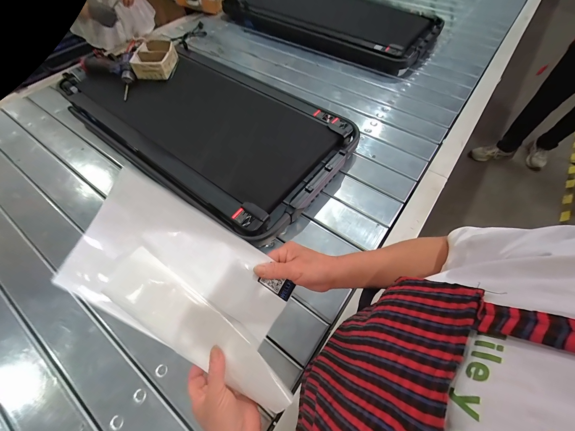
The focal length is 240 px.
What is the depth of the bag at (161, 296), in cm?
31.1
